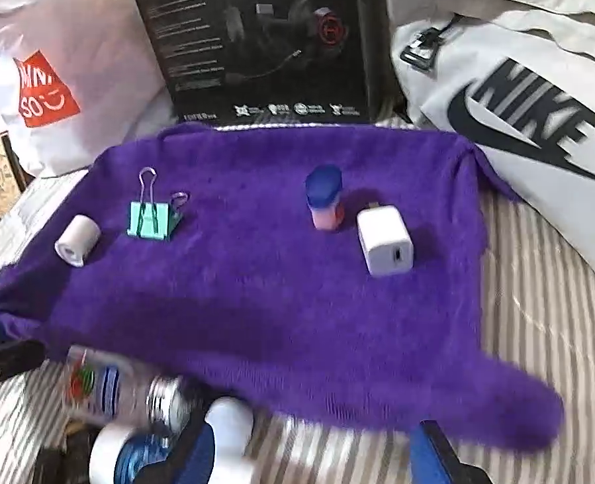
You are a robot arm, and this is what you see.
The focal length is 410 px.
Please determine how far apart pixel <372, 285> and the white cylinder at <231, 470> are. Reply in plain English.

From pixel <372, 285> to the white cylinder at <231, 470> it is 13.1 cm.

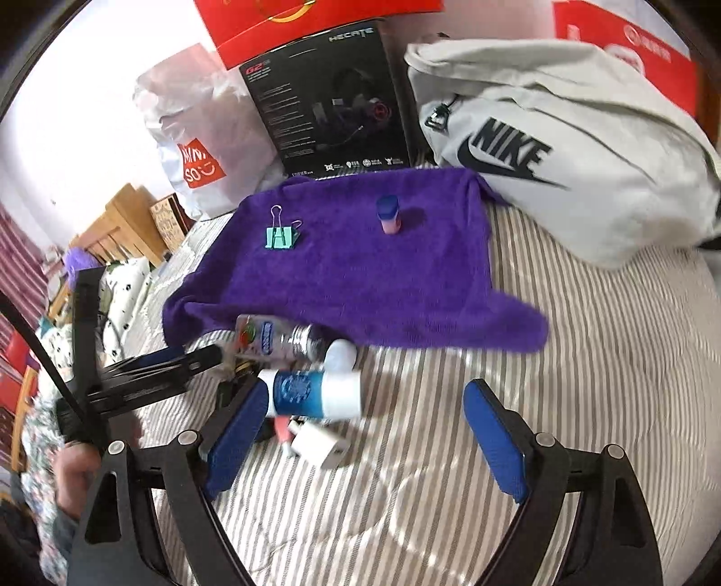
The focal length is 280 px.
Please determine how far apart the blue-and-pink eraser at <388, 214> and the purple towel at <360, 279> are. Reply in plain English.

From the blue-and-pink eraser at <388, 214> to the purple towel at <360, 279> it is 7.1 cm.

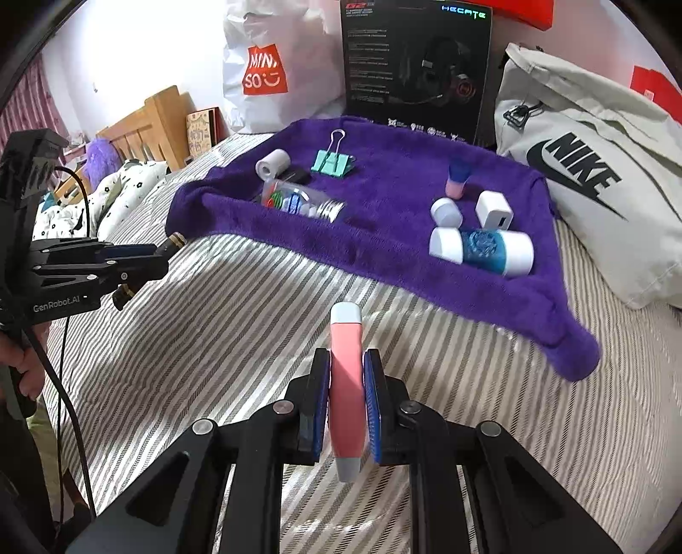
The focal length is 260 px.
Please determine how far apart pixel <532, 151> and the purple towel at <396, 250> are. Reply in plain English.

From pixel <532, 151> to the purple towel at <396, 250> it is 23.8 cm.

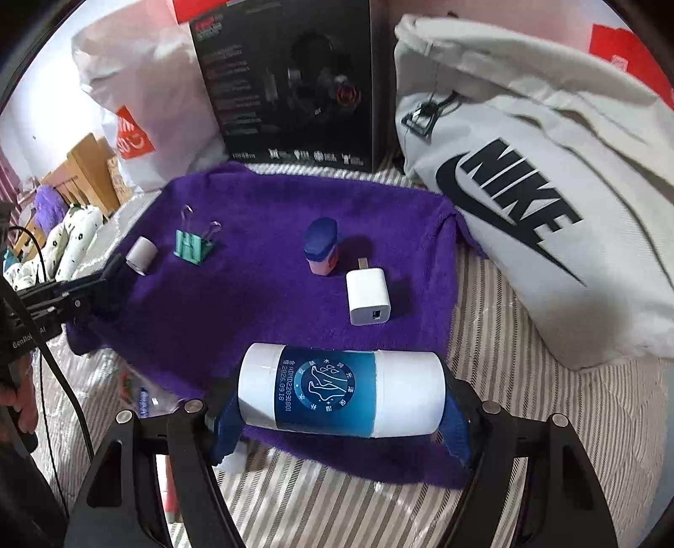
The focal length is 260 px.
Please determine how far apart pixel <293, 465> and pixel <498, 390> are. Reply in plain English.

From pixel <293, 465> to pixel <498, 390> it is 14.6 cm.

